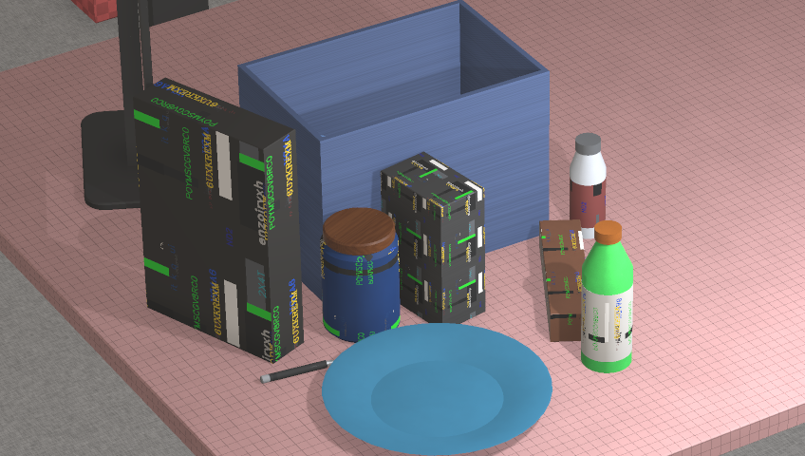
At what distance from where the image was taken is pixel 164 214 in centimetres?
413.0

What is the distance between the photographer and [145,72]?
409.6 cm

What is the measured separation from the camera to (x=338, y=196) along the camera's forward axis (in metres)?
4.155

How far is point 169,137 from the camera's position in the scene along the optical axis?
4065 mm

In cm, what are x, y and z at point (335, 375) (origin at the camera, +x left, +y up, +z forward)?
(7.4, -16.3, 407.4)

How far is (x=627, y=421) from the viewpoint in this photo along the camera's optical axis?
4019mm

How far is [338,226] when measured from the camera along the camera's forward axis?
411.6 centimetres

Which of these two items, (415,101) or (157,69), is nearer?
(415,101)

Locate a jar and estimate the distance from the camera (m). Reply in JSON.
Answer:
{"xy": [360, 274], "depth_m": 4.099}

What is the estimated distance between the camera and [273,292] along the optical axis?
4078mm

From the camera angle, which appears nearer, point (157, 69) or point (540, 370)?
point (540, 370)

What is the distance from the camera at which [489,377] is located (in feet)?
13.409

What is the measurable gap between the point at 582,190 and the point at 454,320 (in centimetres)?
24.4

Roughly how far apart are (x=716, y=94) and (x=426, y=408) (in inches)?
30.28

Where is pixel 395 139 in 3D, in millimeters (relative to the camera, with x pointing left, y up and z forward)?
(8, 100, 4158)

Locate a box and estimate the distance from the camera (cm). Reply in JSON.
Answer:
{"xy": [437, 238], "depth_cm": 410.9}

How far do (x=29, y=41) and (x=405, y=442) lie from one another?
2.701 metres

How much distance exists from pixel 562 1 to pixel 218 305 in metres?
0.883
